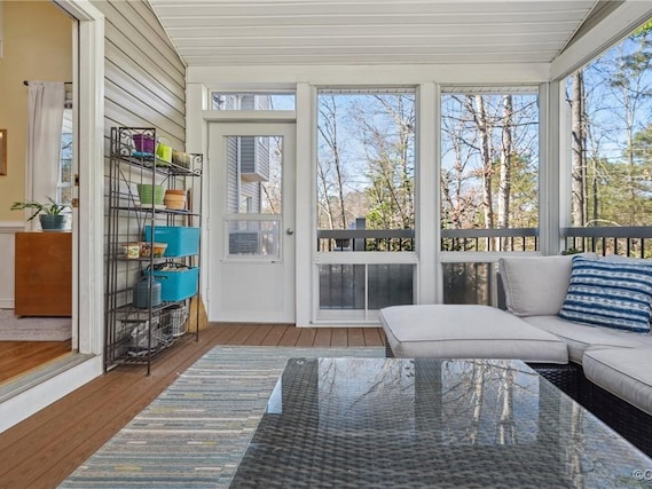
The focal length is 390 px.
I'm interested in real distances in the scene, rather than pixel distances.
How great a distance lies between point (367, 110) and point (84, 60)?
7.60ft

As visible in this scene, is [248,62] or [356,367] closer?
[356,367]

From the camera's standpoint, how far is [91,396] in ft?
7.19

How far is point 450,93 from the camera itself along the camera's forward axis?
3.71 meters

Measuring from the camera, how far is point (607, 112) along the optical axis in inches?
113

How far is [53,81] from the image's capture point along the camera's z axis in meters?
4.21

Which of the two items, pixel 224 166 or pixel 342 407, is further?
pixel 224 166

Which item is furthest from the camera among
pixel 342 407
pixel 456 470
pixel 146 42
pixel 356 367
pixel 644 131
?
pixel 146 42

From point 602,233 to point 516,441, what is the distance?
2.70m

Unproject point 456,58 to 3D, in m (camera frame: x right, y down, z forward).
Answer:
(1.21, -1.72, 3.57)

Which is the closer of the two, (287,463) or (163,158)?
(287,463)

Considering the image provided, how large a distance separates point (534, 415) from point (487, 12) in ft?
10.7

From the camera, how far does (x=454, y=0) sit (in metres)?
3.10

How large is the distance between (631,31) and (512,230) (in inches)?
68.6

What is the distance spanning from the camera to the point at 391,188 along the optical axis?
3771 mm

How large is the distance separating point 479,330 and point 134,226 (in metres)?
2.50

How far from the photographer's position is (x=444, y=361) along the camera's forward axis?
158 cm

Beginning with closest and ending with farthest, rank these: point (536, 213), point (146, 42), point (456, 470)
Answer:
point (456, 470)
point (146, 42)
point (536, 213)

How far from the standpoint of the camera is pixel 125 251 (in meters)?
2.72

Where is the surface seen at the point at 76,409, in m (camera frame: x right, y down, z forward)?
(-1.27, 0.84, 2.03)

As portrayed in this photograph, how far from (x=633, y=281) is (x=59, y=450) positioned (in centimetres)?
279

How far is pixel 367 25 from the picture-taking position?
130 inches

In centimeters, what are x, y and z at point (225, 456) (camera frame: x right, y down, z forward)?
(-39, 83, 154)
